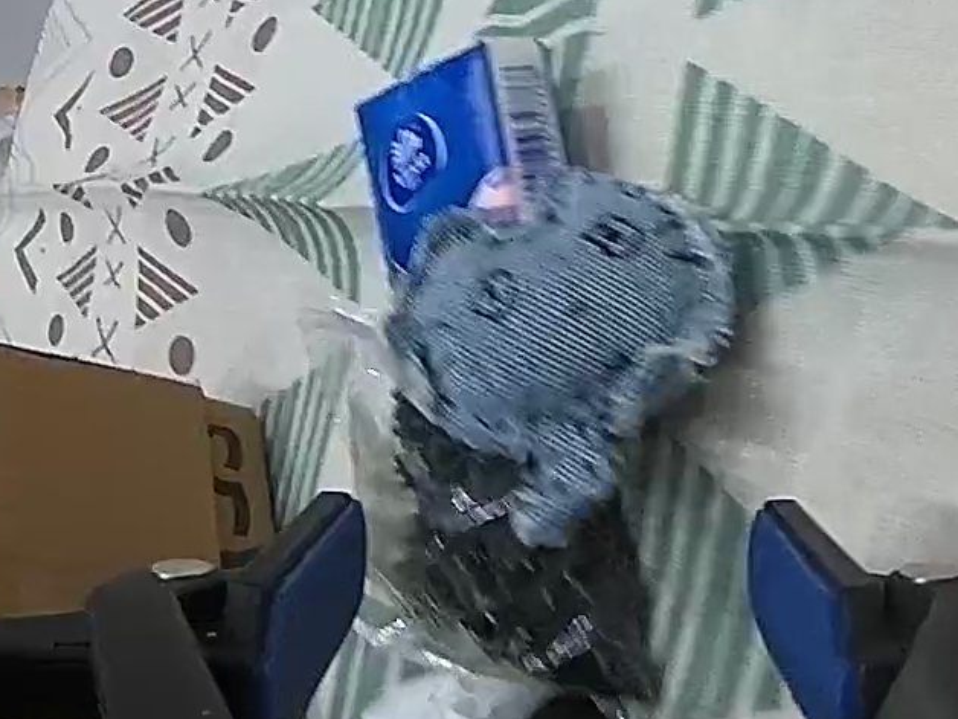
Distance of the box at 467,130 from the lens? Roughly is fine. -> It's 23 centimeters away.
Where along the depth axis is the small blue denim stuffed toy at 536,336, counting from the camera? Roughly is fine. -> It's about 20 centimeters away.
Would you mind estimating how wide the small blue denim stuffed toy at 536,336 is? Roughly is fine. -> Around 6 centimeters, I'd say.
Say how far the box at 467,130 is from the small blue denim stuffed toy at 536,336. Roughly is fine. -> roughly 5 centimeters
